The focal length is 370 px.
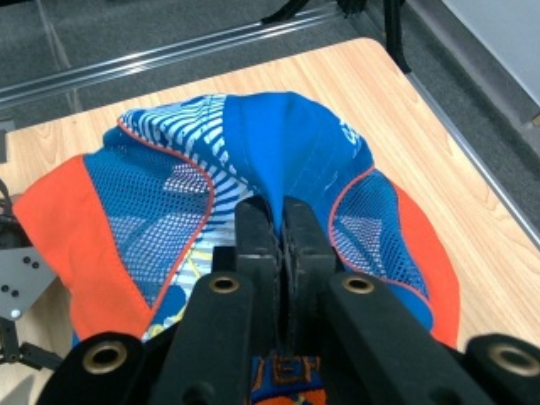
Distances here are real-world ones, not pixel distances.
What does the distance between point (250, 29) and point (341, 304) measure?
1.48 m

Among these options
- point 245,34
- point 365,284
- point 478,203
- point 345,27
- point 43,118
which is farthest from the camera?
point 345,27

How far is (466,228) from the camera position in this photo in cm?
43.8

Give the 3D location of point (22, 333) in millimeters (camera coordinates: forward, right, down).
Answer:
(318, -229, 121)

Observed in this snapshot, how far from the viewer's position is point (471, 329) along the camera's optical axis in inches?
15.22

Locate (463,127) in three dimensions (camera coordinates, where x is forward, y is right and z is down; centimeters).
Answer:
(133.2, 66.9, -26.2)

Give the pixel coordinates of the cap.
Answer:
[161,203]

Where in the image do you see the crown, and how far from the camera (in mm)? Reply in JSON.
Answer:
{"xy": [277, 211], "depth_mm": 100}

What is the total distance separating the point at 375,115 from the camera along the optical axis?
49.3 centimetres

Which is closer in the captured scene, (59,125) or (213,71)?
(59,125)

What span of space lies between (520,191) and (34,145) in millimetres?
1368

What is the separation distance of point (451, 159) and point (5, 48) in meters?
1.47

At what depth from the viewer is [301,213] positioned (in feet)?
0.33

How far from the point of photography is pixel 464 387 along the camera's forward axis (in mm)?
49

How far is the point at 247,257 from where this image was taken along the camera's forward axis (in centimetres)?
8.0

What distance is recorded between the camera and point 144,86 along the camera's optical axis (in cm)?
124.3

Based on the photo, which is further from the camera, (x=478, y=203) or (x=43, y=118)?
(x=43, y=118)

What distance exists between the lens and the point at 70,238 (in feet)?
0.51

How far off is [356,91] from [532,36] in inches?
43.67
